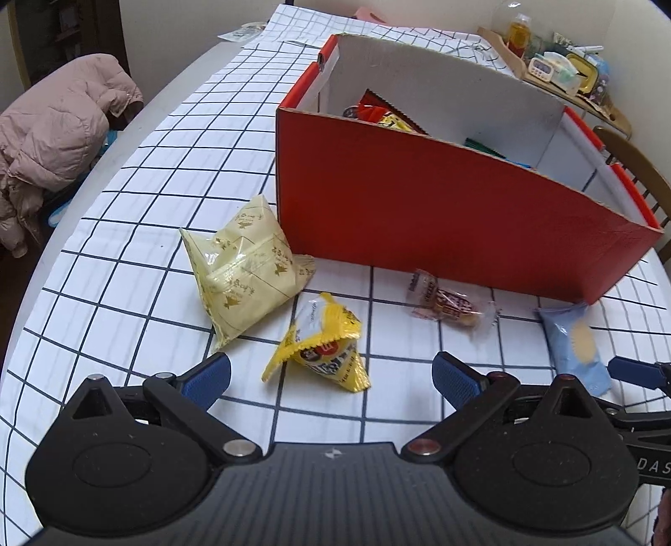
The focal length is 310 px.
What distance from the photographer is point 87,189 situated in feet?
0.804

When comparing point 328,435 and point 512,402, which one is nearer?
point 512,402

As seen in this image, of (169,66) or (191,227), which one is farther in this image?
(169,66)

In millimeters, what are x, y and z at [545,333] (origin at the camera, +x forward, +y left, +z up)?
(201, -166, -42)

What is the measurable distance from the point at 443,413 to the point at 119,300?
0.734ft

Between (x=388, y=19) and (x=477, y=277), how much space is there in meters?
1.021

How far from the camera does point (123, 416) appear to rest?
0.209 ft

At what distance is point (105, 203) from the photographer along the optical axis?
0.233m

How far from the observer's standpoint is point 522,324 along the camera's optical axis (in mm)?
203

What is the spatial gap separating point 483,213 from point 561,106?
0.262 m

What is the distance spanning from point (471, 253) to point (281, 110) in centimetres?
14.2

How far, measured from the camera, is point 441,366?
128 millimetres

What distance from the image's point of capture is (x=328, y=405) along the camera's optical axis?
16.3 centimetres

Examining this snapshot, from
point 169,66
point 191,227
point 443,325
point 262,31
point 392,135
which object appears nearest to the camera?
point 392,135

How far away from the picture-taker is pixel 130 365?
0.526 feet

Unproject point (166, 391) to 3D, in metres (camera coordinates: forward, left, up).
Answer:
(0.081, 0.050, -0.033)

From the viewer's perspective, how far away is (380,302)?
0.204 meters

